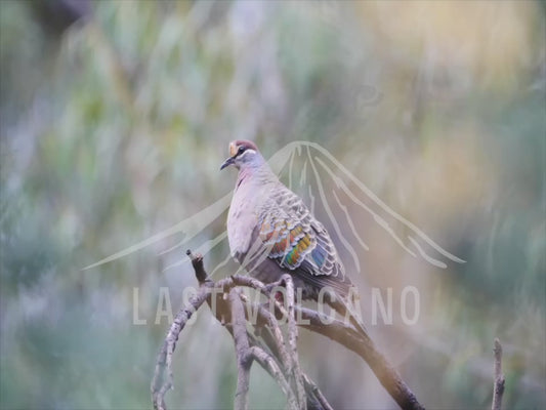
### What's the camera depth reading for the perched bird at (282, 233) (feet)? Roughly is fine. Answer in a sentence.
The perched bird at (282, 233) sits about 5ft away.

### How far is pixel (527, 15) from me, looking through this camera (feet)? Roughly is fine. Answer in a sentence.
That's 6ft.

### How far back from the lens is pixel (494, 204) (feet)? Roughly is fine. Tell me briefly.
Approximately 6ft.

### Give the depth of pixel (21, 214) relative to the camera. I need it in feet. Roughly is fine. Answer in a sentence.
It's roughly 6ft from the lens.

